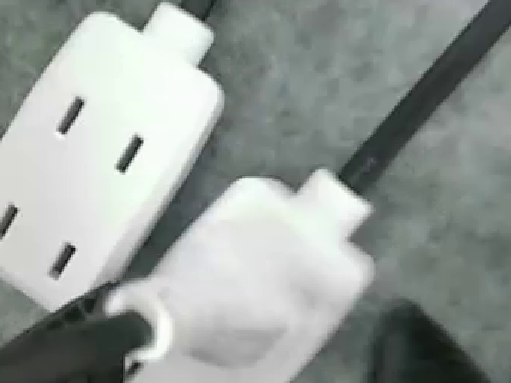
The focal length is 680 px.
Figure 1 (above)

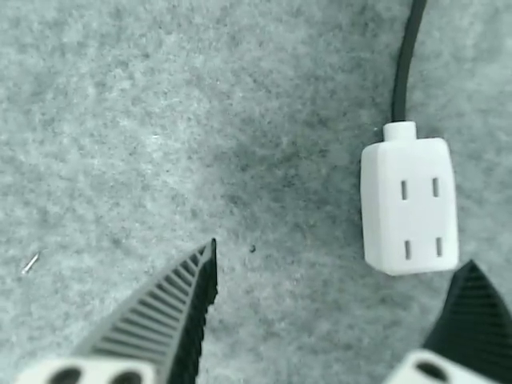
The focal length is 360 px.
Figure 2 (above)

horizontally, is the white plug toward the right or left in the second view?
Right.

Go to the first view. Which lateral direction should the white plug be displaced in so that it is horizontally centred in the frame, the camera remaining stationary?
Right.

